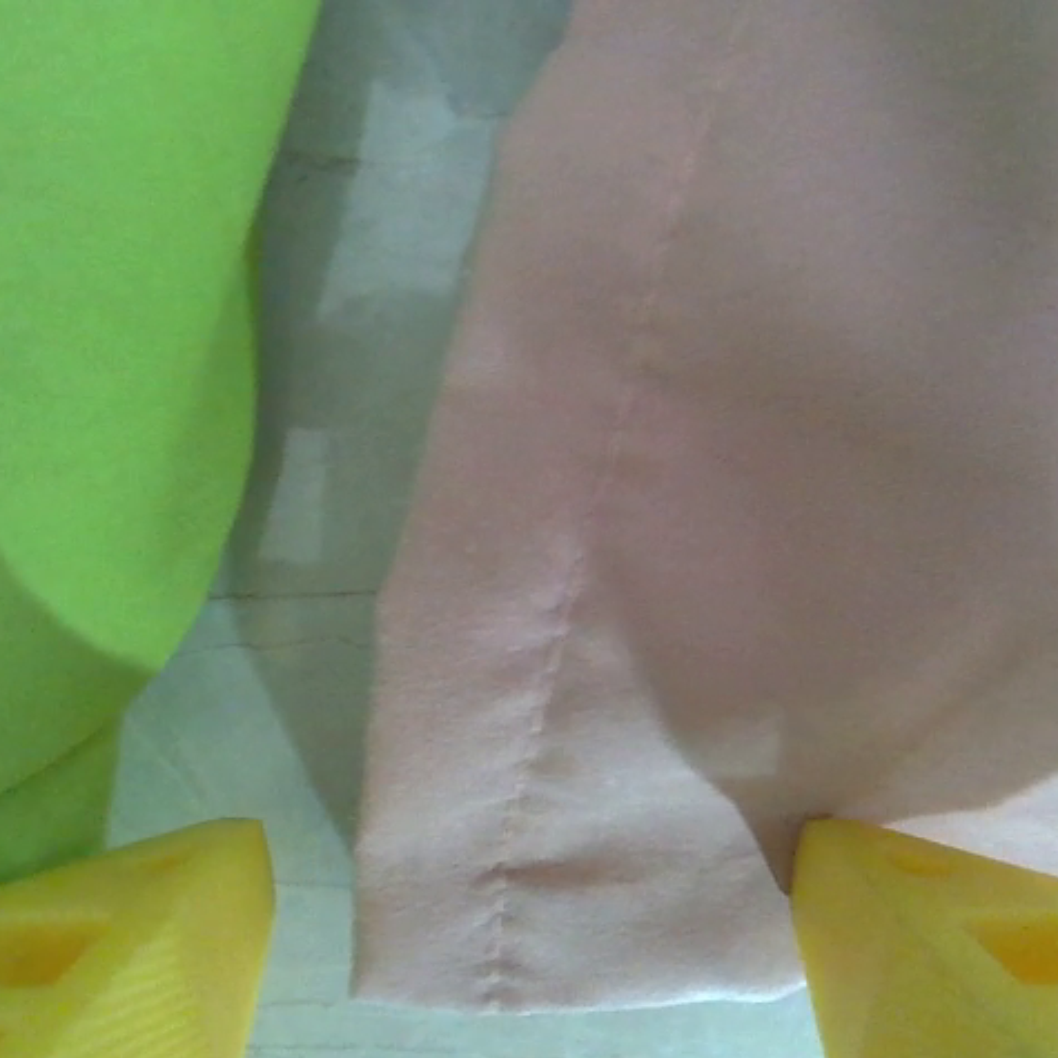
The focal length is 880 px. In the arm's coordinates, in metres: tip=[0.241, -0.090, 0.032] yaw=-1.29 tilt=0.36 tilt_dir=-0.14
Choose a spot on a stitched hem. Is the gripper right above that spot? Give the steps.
Stitched hem: at (562, 958)
Going straight down, the gripper lands at: (515, 812)
Offset right in the image ≈ 0.007 m
Offset up in the image ≈ -0.020 m
Image right, in the arm's axes = (cos(yaw), sin(yaw)) = (cos(-1.29), sin(-1.29)) = (0.277, -0.961)
Image up, in the arm's axes = (-sin(yaw), cos(yaw)) = (0.961, 0.277)
Move = offset right × image right + offset up × image up = 0.007 × (0.277, -0.961) + (-0.020) × (0.961, 0.277) = (-0.017, -0.012) m
Target = tip + move = (0.241, -0.090) + (-0.017, -0.012) = (0.224, -0.102) m
Distance to move = √((-0.017)² + (-0.012)²) = 0.021 m
Lined up (within 0.02 m)? 0.021 ≥ 0.02, so no
